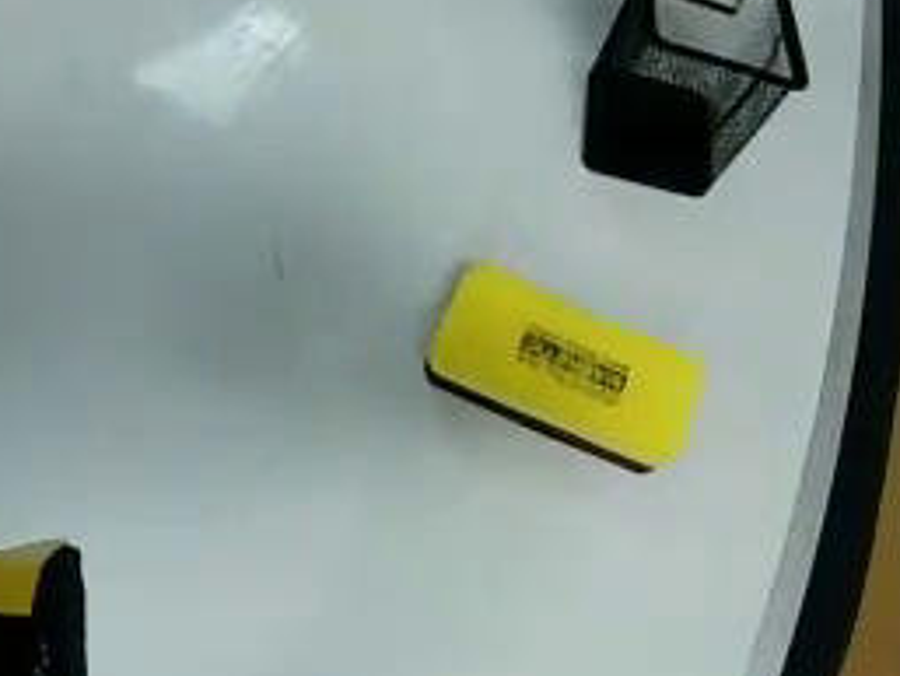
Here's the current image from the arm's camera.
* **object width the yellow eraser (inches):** 2
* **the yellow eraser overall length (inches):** 4
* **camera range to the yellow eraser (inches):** 11
